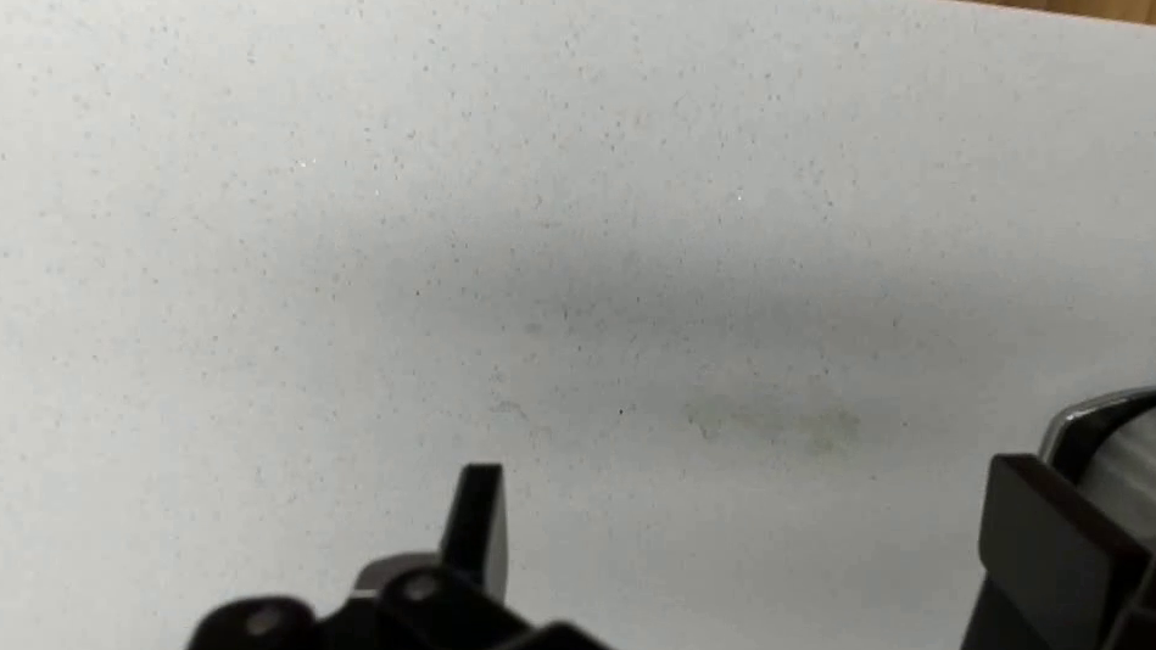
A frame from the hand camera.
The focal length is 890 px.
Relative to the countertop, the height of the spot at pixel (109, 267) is 0 millimetres.
